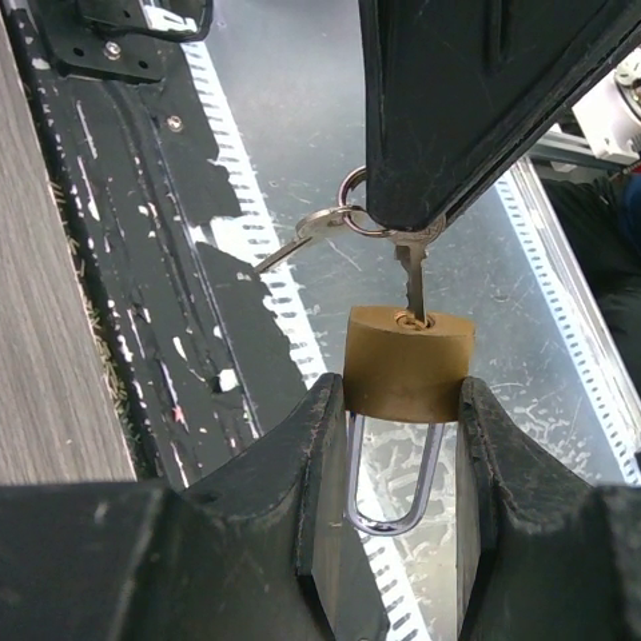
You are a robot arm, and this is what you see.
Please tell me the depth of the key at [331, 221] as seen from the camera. The distance between the lens and the key at [331, 221] is 11.9 centimeters.
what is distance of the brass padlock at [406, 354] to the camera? The photo places the brass padlock at [406, 354] at a depth of 13.1 centimeters.
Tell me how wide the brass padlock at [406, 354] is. The physical width of the brass padlock at [406, 354] comes out to 2.9 centimeters.
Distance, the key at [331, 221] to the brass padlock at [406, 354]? The distance of the key at [331, 221] from the brass padlock at [406, 354] is about 3.4 centimeters.
